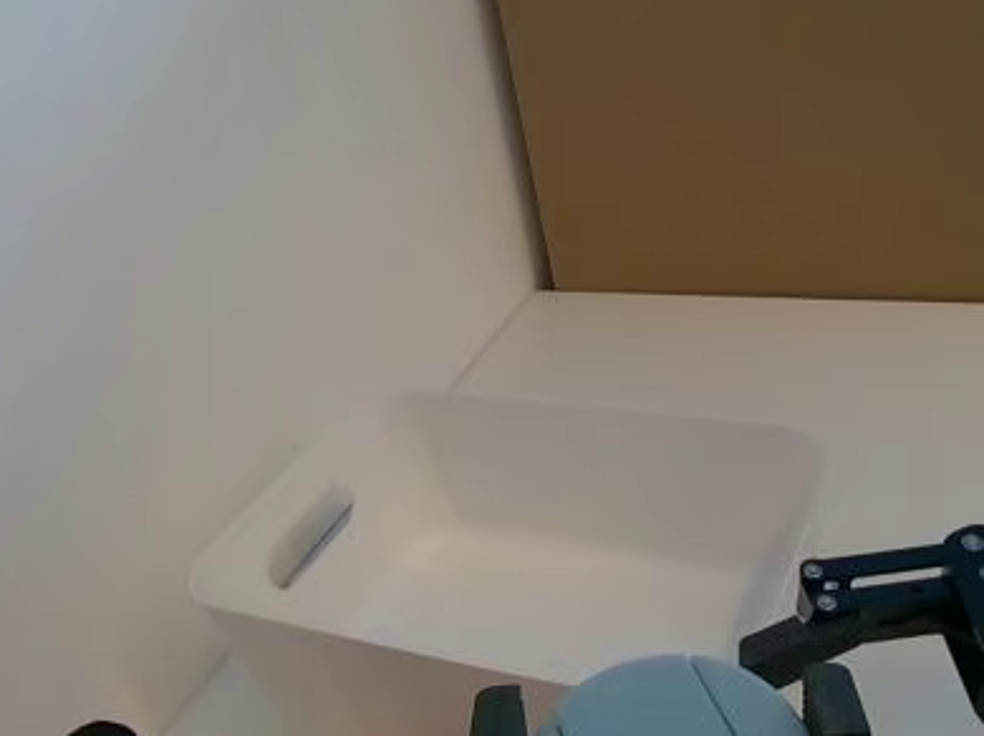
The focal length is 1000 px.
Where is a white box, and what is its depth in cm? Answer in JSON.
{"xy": [465, 543], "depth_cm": 66.1}
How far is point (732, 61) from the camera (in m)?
0.816
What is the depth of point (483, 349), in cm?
91.3
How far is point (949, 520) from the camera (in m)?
0.634
